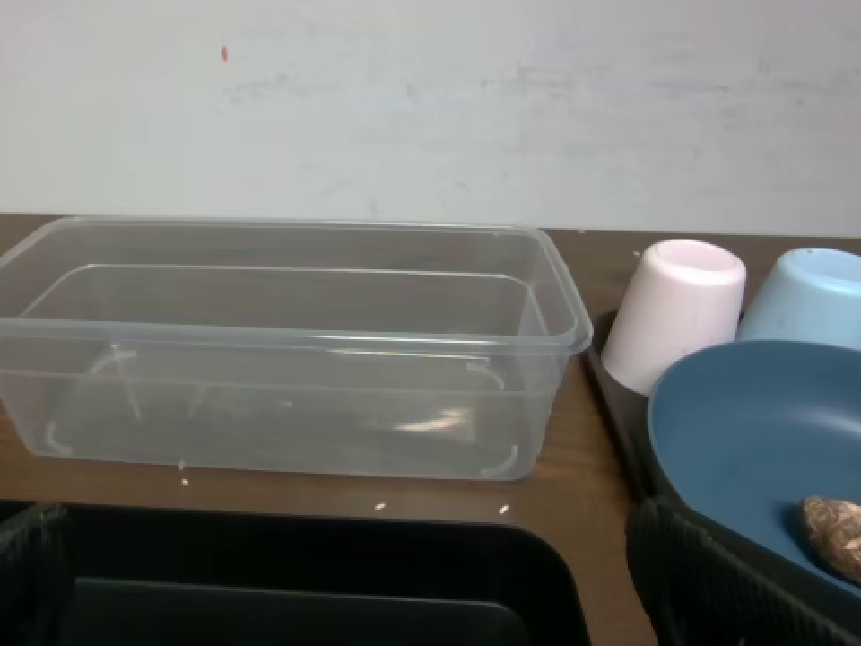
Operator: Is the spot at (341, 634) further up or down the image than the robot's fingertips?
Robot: down
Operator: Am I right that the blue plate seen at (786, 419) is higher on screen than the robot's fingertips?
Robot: yes
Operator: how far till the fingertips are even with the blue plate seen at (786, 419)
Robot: ~0.200 metres
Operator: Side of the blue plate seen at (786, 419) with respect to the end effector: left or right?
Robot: right
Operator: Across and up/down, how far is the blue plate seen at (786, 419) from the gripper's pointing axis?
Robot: right by 0.245 metres, down by 0.120 metres
